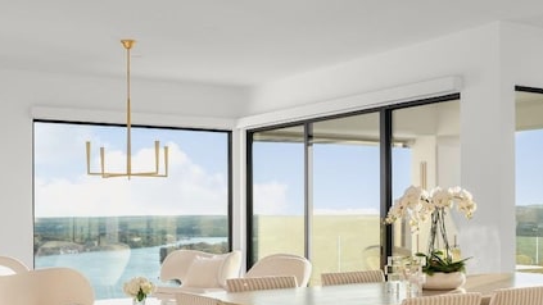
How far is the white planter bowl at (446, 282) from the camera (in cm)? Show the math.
Opposite edges: (422, 282), (465, 281)
True size ≈ 26.2 cm
Apparent size = √((465 − 422)² + (282 − 281)²) = 43 px
Focal length ≈ 820 px
Depth = focal length × true size ÷ apparent size = 820 × 26.2 ÷ 43 = 499.6 cm
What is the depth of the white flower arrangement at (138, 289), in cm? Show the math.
Opposite edges: (123, 288), (153, 288)
True size ≈ 26.6 cm
Apparent size = 153 − 123 = 30 px
Depth = focal length × true size ÷ apparent size = 820 × 26.6 ÷ 30 = 727.1 cm
